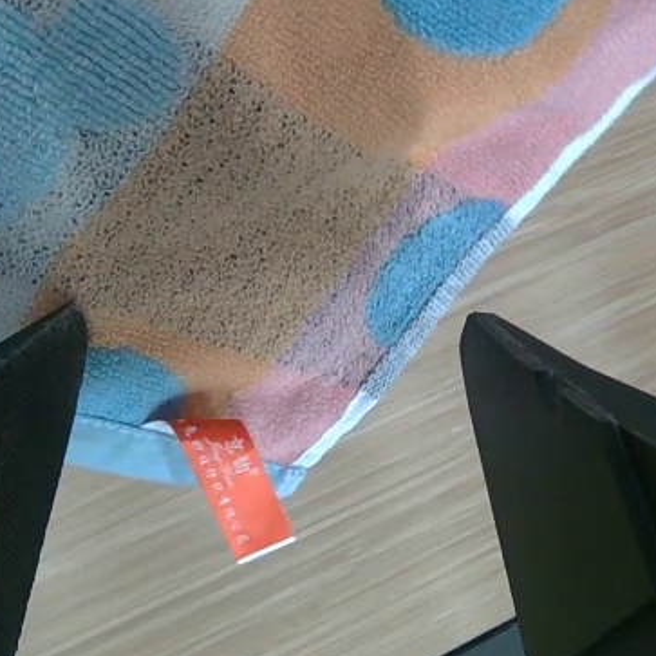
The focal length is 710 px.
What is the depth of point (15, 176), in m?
0.130
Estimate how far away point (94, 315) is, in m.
0.150
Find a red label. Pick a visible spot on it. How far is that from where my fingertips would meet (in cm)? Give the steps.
Where the fingertips would meet: at (278, 322), depth ≈ 14.9 cm
Red label: at (217, 447), depth ≈ 16.7 cm
Forward = object depth − fingertip depth = 16.7 − 14.9 = 1.8 cm
Right of the fingertips ≈ -1.5 cm
Down from the fingertips ≈ 3.2 cm
Total distance = √(forward² + right² + down²) = √(1.8² + (-1.5)² + 3.2²) = 4.0 cm
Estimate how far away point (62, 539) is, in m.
0.185
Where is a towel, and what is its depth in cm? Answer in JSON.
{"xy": [223, 73], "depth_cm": 13.3}
